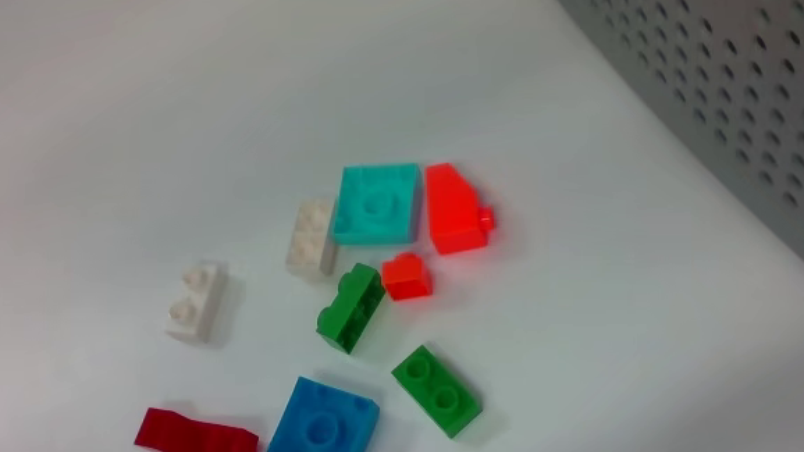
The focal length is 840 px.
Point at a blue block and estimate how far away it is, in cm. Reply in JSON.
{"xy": [326, 429], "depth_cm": 30.0}
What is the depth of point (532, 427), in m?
0.288
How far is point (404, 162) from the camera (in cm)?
34.7
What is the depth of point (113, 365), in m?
0.353
